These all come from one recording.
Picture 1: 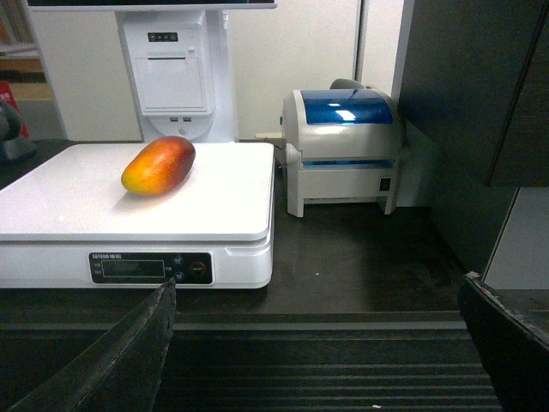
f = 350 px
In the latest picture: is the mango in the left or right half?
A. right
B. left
B.
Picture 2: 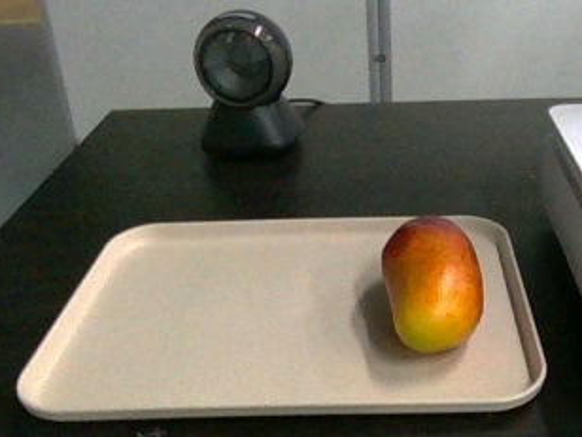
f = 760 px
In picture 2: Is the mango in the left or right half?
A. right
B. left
A.
